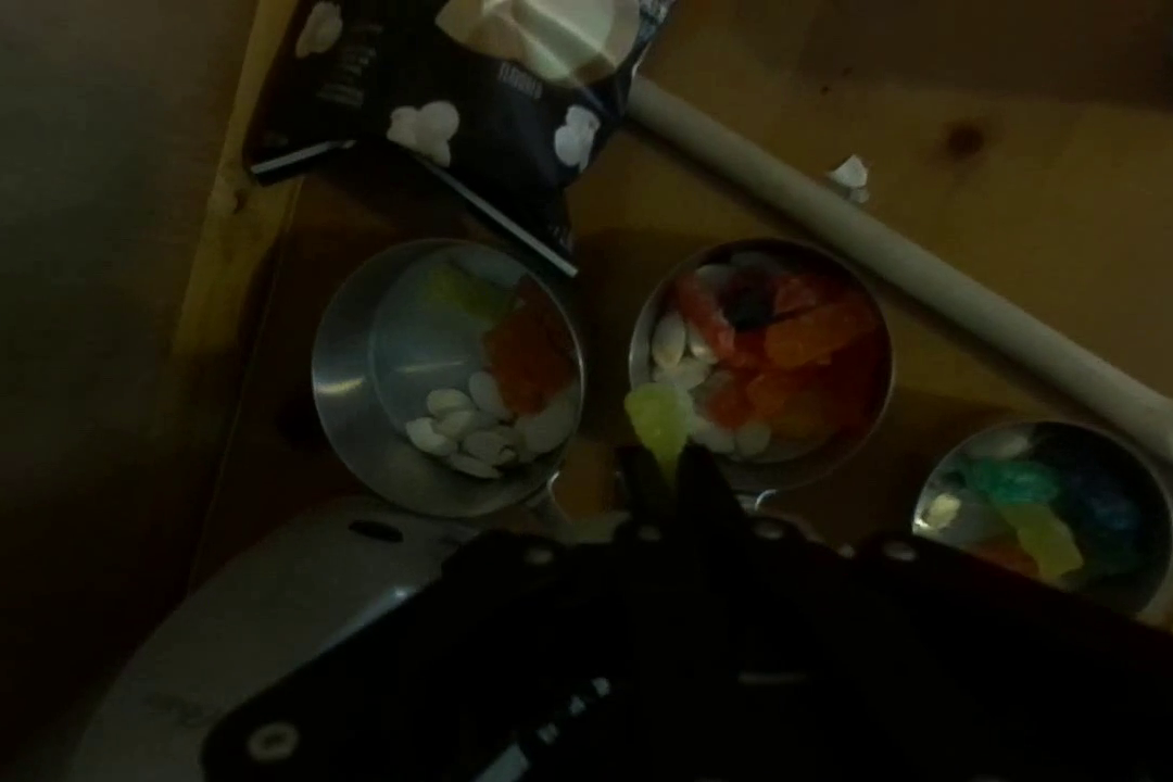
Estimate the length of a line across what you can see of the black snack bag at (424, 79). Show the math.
Real size ≈ 10.5 cm
Edges: (289, 39), (611, 135)
Size in the image = √((611 − 289)² + (135 − 39)²) = 336 px
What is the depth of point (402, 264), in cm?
24.1
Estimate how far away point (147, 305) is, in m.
0.245
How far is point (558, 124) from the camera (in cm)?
21.4
